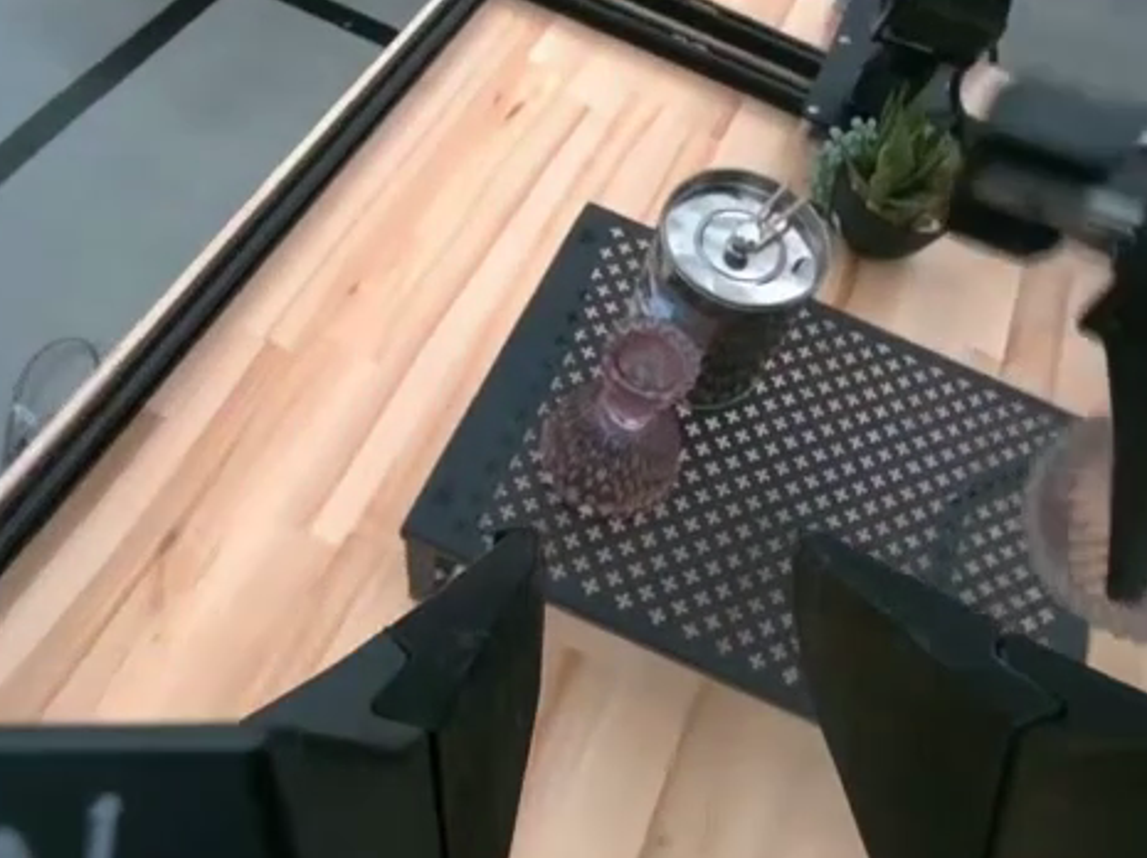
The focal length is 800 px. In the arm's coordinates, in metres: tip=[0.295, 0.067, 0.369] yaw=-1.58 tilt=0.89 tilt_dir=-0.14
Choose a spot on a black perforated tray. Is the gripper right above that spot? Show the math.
Black perforated tray: at (876, 447)
Where the gripper would land: (513, 817)
Error right in the image ≈ 0.170 m
Error up in the image ≈ 0.163 m
Image right, in the arm's axes = (cos(yaw), sin(yaw)) = (cos(-1.58), sin(-1.58)) = (-0.009, -1.000)
Image up, in the arm's axes = (-sin(yaw), cos(yaw)) = (1.000, -0.009)
Move = error right × image right + error up × image up = 0.170 × (-0.009, -1.000) + 0.163 × (1.000, -0.009) = (0.161, -0.171) m
Goal = tip + move = (0.295, 0.067) + (0.161, -0.171) = (0.456, -0.104) m
Length of the move = √(0.161² + (-0.171)²) = 0.235 m
Lined up (within 0.02 m)? 0.235 ≥ 0.02, so no
